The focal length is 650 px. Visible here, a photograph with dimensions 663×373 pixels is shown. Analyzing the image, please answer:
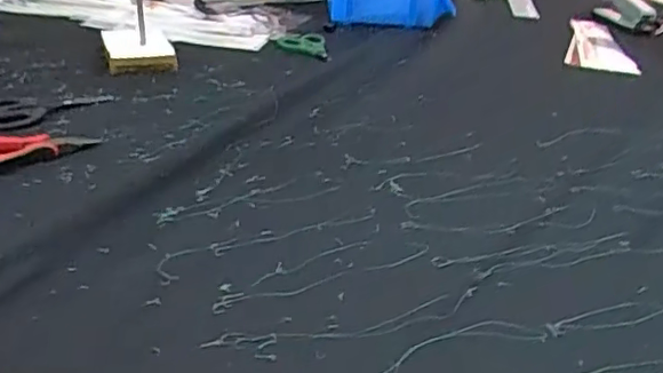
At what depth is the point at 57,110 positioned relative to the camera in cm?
58.5

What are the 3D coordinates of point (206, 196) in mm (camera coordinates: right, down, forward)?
(-92, 7, 478)

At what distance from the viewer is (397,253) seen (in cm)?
43.4

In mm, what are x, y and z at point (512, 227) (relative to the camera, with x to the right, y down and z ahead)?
(133, 30, 475)

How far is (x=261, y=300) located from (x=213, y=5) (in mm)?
613

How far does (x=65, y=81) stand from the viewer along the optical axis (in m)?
0.649

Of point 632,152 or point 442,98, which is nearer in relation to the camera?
point 632,152

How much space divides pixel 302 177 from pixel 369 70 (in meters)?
0.258

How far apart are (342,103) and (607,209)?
269 millimetres

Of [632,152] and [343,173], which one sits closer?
[343,173]

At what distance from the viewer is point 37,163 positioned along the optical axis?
499mm

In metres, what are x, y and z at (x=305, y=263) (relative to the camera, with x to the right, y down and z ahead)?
(-0.016, 0.050, 0.416)

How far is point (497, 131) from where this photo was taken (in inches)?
24.28

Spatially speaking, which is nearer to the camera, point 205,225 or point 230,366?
point 230,366

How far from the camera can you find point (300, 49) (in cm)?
79.3

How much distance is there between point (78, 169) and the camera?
0.498 meters

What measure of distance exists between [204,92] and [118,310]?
33.4 centimetres

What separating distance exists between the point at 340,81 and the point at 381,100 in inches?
1.90

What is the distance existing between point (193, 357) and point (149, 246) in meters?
0.098

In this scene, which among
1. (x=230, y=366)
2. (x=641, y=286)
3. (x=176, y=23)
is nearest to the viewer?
(x=230, y=366)

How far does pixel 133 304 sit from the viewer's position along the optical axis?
1.211 feet

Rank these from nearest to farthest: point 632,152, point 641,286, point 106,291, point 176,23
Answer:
point 106,291
point 641,286
point 632,152
point 176,23

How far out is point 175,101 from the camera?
0.633m
